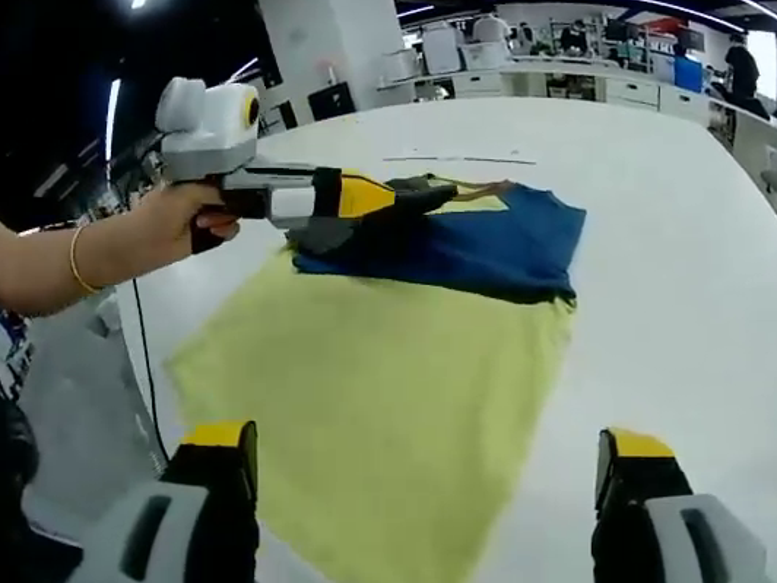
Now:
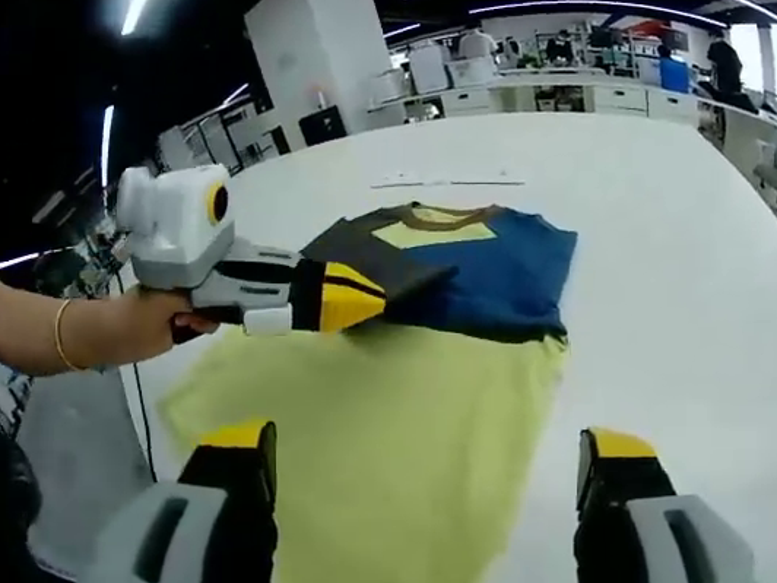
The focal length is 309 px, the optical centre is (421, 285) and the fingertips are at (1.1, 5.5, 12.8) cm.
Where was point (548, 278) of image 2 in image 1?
[557, 248]
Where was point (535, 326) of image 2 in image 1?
[545, 288]
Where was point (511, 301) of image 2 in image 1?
[523, 266]
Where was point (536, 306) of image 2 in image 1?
[547, 270]
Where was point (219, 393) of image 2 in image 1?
[231, 349]
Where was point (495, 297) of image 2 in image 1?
[508, 261]
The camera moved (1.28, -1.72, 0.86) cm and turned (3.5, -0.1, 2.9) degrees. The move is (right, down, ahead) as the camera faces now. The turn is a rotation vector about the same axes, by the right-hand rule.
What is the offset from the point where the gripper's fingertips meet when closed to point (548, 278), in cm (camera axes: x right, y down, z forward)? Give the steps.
In image 1: (557, 248)
Lens distortion: too large to triangulate
Estimated depth ≈ 25.4 cm
Right of the camera ≈ 11.1 cm
Down from the camera ≈ -0.6 cm
From the fingertips = (right, down, depth) - fingertips = (11.1, -0.6, 25.4) - (1.1, 5.5, 12.8) = (10.0, -6.1, 12.6) cm
Is that point where the fingertips would close? no
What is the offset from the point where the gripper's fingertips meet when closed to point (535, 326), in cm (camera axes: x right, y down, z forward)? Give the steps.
In image 1: (545, 288)
Lens distortion: too large to triangulate
Estimated depth ≈ 21.4 cm
Right of the camera ≈ 8.3 cm
Down from the camera ≈ 3.0 cm
From the fingertips = (right, down, depth) - fingertips = (8.3, 3.0, 21.4) - (1.1, 5.5, 12.8) = (7.2, -2.5, 8.6) cm
Is that point where the fingertips would close? no
